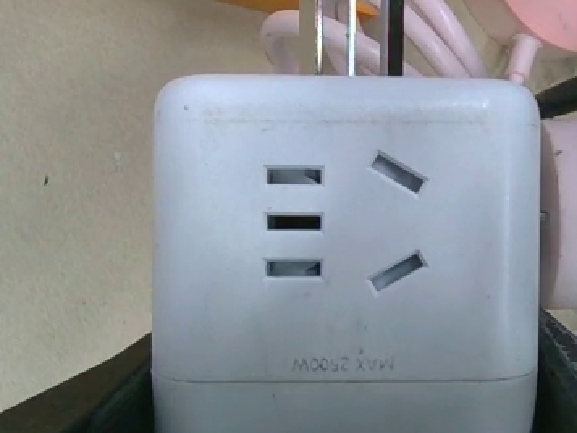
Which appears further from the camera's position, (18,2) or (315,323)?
(18,2)

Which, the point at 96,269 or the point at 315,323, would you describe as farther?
the point at 96,269

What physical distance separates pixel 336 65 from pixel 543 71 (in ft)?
0.749

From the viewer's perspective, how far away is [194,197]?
9.9 cm

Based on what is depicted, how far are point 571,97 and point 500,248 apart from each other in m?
0.046

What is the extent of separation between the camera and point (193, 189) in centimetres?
9.9

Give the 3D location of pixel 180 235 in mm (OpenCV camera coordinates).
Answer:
(-14, 2, 99)

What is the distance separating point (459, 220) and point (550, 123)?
0.030m

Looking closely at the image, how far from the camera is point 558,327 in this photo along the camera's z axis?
0.120 meters

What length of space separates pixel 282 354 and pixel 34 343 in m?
0.175

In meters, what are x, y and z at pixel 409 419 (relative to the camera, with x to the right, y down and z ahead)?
(0.017, 0.028, 0.096)

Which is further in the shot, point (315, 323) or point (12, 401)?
point (12, 401)

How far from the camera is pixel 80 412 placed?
0.093 metres

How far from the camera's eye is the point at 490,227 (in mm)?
93

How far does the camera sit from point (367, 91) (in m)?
0.095

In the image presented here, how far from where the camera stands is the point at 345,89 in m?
0.096

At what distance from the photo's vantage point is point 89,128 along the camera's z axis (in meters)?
0.254

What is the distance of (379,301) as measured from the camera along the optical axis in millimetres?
95

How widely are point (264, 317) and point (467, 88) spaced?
42 millimetres

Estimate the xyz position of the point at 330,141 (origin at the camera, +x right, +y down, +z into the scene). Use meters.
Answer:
(0.006, -0.010, 0.095)
